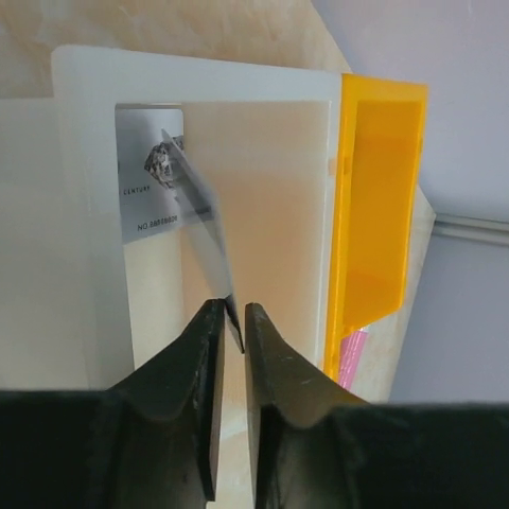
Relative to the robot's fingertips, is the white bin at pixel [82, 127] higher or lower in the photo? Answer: Higher.
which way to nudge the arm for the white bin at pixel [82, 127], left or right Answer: Left.
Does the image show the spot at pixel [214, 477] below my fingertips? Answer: Yes.
